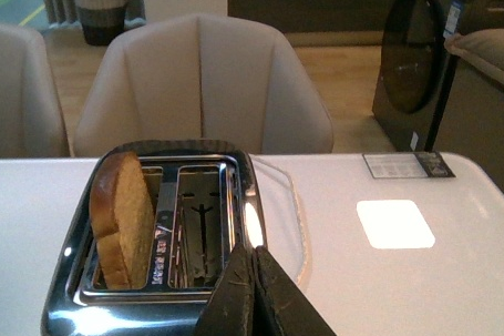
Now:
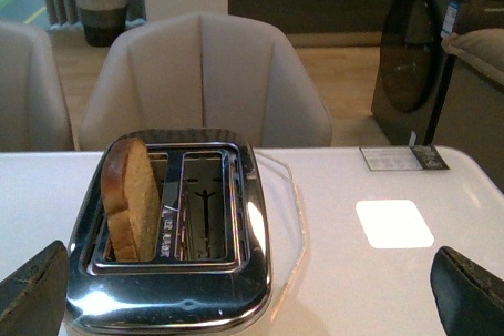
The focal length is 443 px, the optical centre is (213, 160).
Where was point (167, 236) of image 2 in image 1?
[160, 261]
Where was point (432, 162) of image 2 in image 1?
[437, 169]
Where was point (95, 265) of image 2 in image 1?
[83, 293]
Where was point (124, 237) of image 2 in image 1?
[114, 262]
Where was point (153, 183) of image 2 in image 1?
[147, 199]
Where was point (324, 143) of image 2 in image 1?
[325, 149]
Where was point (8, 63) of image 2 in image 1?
[2, 66]
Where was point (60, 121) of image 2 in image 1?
[54, 125]
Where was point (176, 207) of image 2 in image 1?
[170, 228]
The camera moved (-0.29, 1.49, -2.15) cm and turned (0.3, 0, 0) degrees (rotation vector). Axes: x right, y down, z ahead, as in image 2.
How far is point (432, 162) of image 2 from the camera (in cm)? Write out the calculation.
In image 1: (437, 169)
Lens distortion: small
With the camera's turn undone = (437, 169) rotated by (-0.3, 0, 0) degrees = (437, 171)
Disparity in y = 171 - 162 = 9 px, too small to triangulate
Estimated depth ~ 75.0 cm
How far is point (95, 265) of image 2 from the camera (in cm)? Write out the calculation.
In image 1: (83, 293)
Lens distortion: small
With the camera's turn undone = (83, 293) rotated by (-0.3, 0, 0) degrees = (83, 296)
Disparity in y = 296 - 265 = 31 px
Pixels from centre = 296 - 160 = 136 px
Depth = (focal length * move down - pixels from centre * move ahead) / disparity = (443 * 1.49 - 136 * (-2.15)) / 31 = (660.07 - (-292.4)) / 31 = 952.47 / 31 = 30.7 cm
